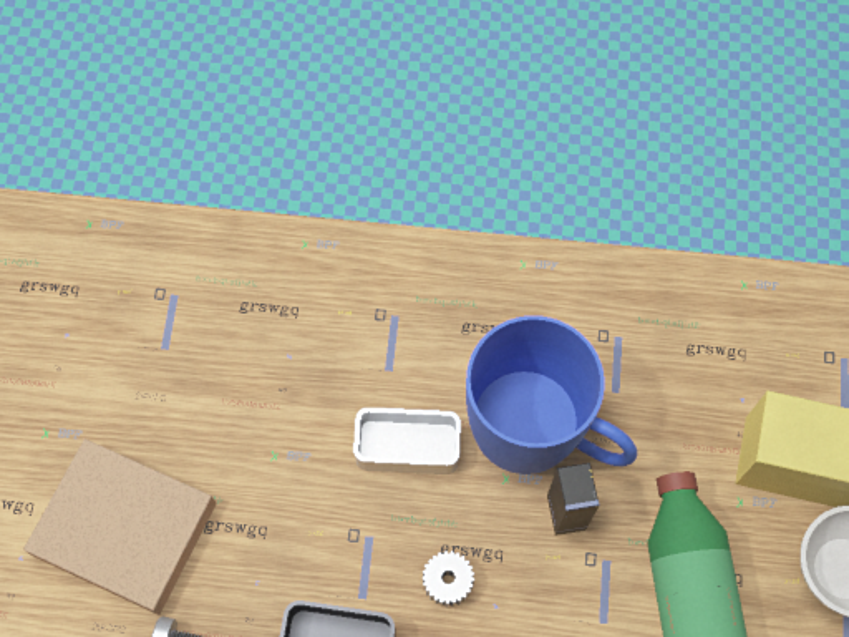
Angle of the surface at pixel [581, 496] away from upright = 90°
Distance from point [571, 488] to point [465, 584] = 114 mm
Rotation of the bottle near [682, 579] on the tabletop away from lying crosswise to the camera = 84°
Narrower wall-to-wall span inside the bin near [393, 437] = 36 mm
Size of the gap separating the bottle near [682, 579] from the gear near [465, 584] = 132 mm
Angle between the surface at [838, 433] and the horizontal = 0°
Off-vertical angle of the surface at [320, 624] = 89°
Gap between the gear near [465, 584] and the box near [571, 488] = 71 mm
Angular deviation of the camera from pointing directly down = 21°
